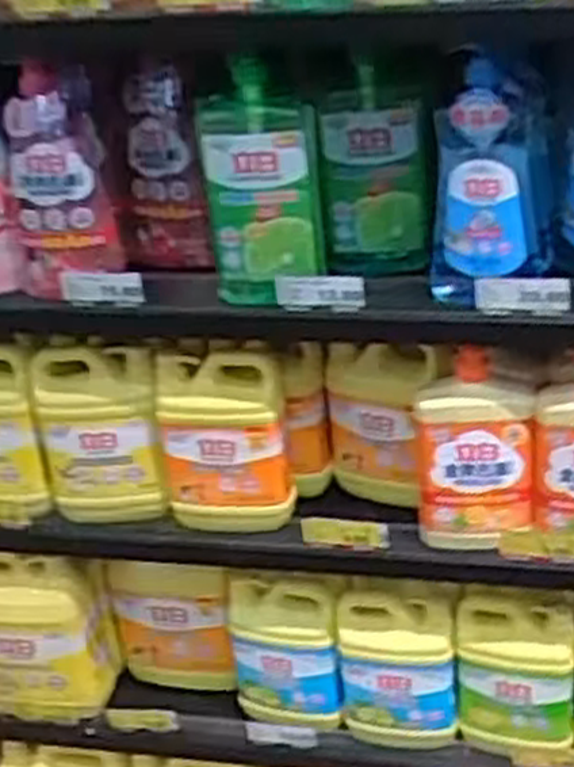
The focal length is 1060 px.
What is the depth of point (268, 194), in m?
1.051
